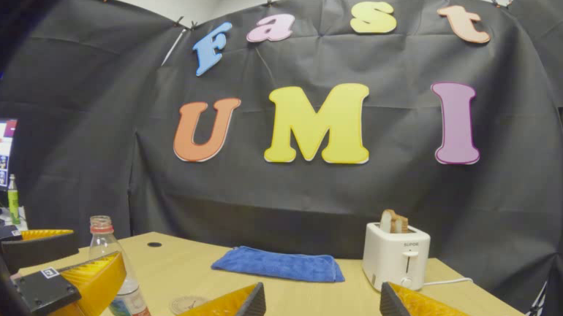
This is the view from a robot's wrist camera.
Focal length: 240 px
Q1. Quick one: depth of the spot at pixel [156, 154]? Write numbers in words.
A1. Thirty-nine inches.

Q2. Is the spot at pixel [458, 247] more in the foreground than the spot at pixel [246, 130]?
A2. Yes.

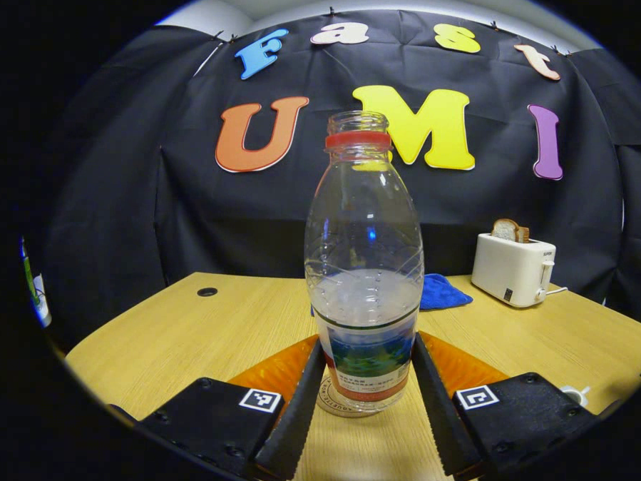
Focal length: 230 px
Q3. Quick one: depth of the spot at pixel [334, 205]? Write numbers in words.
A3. Four inches.

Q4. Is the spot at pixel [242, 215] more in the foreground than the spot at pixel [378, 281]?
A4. No.

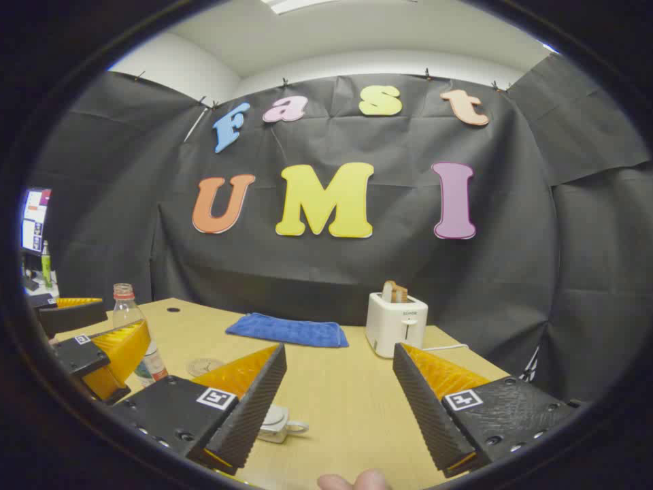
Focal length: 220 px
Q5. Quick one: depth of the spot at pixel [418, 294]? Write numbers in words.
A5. Twenty-six inches.

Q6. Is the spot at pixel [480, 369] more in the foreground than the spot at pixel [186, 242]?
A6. Yes.

